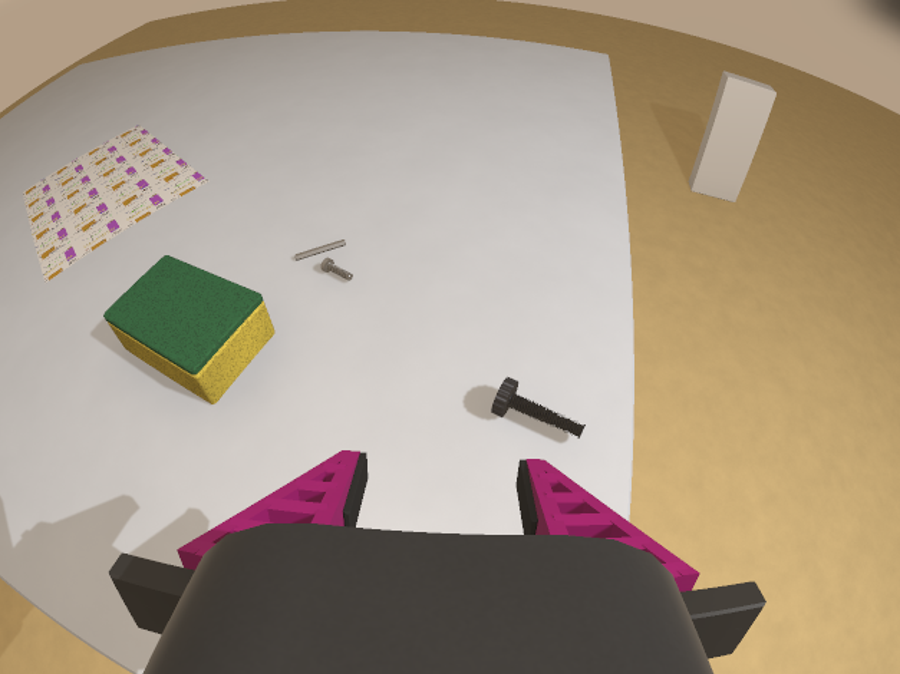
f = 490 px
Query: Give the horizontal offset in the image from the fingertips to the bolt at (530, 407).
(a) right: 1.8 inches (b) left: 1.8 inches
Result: a
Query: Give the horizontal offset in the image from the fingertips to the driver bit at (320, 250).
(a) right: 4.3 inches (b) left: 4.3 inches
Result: b
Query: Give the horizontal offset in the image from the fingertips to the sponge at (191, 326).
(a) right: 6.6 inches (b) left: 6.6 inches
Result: b
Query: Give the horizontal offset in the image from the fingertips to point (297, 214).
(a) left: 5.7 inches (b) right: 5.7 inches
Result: a
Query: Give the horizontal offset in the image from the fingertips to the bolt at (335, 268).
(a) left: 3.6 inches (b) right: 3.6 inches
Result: a
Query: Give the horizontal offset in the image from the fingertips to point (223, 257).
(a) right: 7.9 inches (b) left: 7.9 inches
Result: b
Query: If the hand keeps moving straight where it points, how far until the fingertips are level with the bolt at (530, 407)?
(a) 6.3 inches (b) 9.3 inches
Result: a
